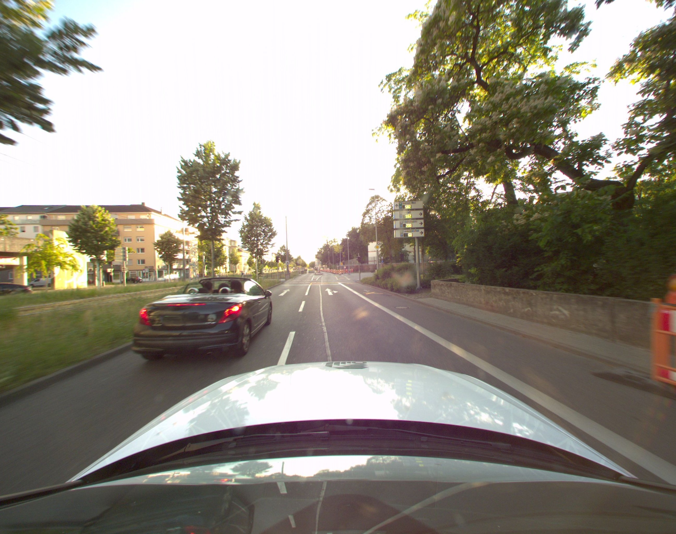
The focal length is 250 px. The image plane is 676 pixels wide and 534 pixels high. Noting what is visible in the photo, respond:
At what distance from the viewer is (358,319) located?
7.46 metres

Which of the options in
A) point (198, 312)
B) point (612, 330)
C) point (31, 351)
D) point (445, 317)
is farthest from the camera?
point (445, 317)

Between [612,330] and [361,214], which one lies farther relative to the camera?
[361,214]

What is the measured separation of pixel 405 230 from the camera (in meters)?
15.4

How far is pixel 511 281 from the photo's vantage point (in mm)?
8565

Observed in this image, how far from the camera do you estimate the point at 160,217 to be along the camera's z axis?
67744mm

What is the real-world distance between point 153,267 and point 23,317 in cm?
6687

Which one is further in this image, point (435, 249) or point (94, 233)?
point (435, 249)

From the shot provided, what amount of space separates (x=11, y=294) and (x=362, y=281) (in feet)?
76.1

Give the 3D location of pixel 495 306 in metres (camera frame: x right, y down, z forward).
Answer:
(4.61, 1.22, 7.63)

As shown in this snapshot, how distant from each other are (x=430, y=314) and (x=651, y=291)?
15.6 ft

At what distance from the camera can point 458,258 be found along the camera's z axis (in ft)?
38.0

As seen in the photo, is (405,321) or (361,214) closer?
(405,321)

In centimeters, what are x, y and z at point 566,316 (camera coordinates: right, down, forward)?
(483, 108, 546)

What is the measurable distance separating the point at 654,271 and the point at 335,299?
407 inches

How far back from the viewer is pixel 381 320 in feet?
24.5

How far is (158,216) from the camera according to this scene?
66574 millimetres

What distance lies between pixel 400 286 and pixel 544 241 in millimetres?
7472

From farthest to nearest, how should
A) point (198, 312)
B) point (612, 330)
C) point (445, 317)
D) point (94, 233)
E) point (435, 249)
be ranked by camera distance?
1. point (435, 249)
2. point (94, 233)
3. point (445, 317)
4. point (612, 330)
5. point (198, 312)

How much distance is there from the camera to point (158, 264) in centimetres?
6335

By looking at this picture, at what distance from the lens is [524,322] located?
6.32 meters

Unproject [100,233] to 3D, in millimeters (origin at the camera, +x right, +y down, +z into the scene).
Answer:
(-19325, -2489, 20129)

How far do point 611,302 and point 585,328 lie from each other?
28.7 inches
